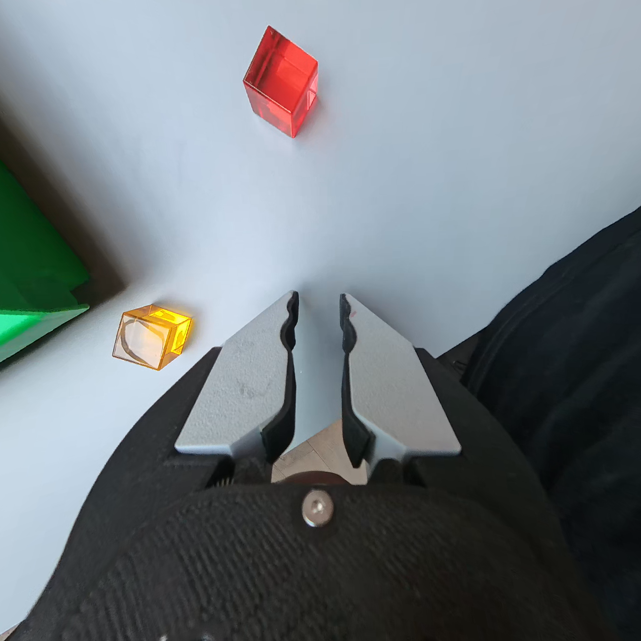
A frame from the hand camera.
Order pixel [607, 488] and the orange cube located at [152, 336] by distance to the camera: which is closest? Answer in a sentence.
Comparing pixel [607, 488] and the orange cube located at [152, 336], the smaller distance from the camera belongs to pixel [607, 488].

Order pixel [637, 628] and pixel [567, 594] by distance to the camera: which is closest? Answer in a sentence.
Comparing pixel [637, 628] and pixel [567, 594], the smaller distance from the camera belongs to pixel [567, 594].

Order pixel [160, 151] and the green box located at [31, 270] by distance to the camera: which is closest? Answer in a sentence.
Comparing pixel [160, 151] and the green box located at [31, 270], the smaller distance from the camera belongs to the green box located at [31, 270].

